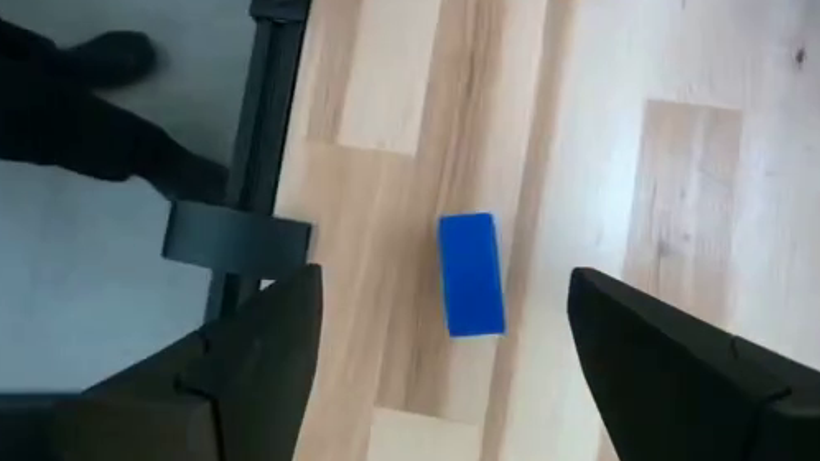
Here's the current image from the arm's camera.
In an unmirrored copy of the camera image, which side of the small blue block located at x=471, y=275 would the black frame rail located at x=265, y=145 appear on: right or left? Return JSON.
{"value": "left"}
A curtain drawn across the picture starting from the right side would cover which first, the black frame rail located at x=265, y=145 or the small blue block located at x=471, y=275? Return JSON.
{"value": "the small blue block"}
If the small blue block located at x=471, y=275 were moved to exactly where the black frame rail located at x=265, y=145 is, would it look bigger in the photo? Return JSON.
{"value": "no"}
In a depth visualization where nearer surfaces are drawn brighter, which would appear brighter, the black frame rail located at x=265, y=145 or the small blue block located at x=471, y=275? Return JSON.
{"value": "the small blue block"}
